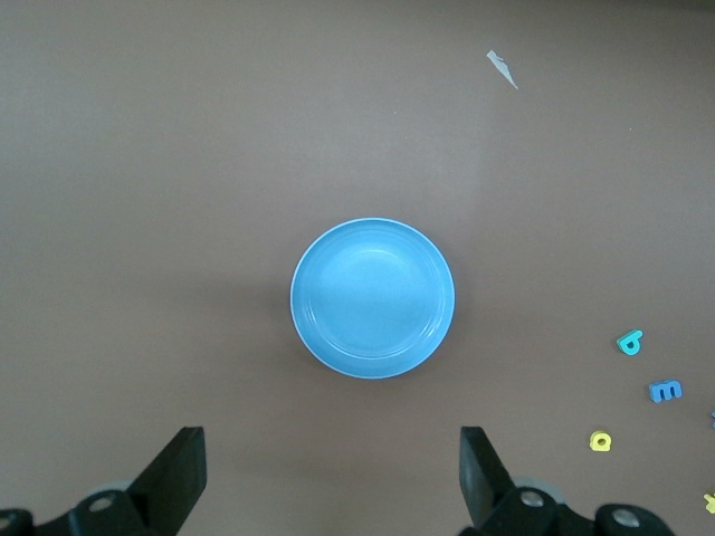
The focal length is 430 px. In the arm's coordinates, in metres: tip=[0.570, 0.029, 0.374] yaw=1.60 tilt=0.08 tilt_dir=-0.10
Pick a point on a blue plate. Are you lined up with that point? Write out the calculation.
Blue plate: at (373, 285)
Spot straight below the gripper: (355, 273)
Offset right in the image ≈ 0.022 m
Offset up in the image ≈ -0.015 m
Image right, in the arm's axes = (cos(yaw), sin(yaw)) = (cos(1.60), sin(1.60)) = (-0.029, 1.000)
Image up, in the arm's axes = (-sin(yaw), cos(yaw)) = (-1.000, -0.029)
Move = offset right × image right + offset up × image up = 0.022 × (-0.029, 1.000) + (-0.015) × (-1.000, -0.029) = (0.014, 0.022) m
Target = tip + move = (0.570, 0.029) + (0.014, 0.022) = (0.584, 0.051) m
Length of the move = √(0.014² + 0.022²) = 0.026 m
Lined up (within 0.02 m)? 0.026 ≥ 0.02, so no
